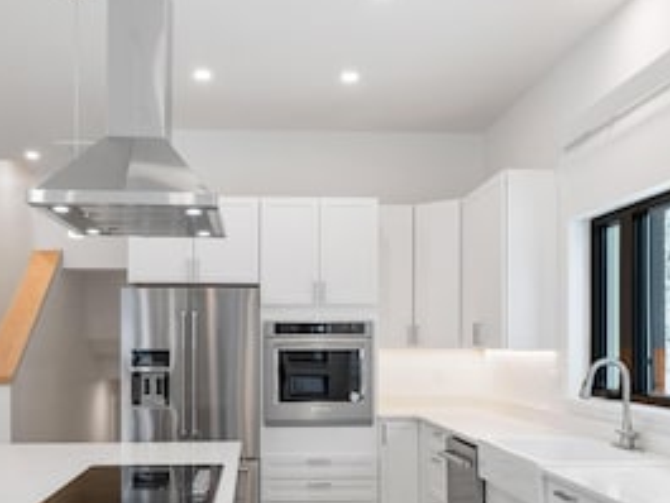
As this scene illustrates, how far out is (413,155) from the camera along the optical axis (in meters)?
6.10

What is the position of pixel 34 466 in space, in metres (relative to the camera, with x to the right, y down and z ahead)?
(-1.13, 0.80, 2.80)

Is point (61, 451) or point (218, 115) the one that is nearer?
point (61, 451)

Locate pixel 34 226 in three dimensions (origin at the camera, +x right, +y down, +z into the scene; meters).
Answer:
(-3.28, -0.26, 8.43)

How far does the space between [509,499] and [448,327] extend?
1.95 meters

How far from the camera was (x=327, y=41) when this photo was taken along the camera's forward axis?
430cm

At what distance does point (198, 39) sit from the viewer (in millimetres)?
4206

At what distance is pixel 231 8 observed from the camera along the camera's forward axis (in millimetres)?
3874

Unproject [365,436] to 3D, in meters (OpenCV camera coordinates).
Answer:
(0.19, 1.23, 5.15)

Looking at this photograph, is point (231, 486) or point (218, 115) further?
point (218, 115)

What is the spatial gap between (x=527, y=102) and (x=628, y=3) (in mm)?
1281

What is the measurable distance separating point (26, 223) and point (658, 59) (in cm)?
711

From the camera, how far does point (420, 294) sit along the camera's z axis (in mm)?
5441

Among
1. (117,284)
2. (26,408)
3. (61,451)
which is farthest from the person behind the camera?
(117,284)

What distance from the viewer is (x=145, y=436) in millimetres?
4765

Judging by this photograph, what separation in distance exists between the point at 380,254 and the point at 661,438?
2.51 m

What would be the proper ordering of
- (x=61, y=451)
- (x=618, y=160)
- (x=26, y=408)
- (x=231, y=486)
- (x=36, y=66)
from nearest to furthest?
(x=231, y=486), (x=61, y=451), (x=618, y=160), (x=36, y=66), (x=26, y=408)

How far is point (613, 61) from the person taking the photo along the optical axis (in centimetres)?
408

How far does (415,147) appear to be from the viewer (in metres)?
6.11

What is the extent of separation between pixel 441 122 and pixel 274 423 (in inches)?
96.6

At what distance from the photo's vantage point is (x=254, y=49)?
436cm

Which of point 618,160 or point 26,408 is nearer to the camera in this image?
point 618,160

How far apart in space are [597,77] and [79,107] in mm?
3134
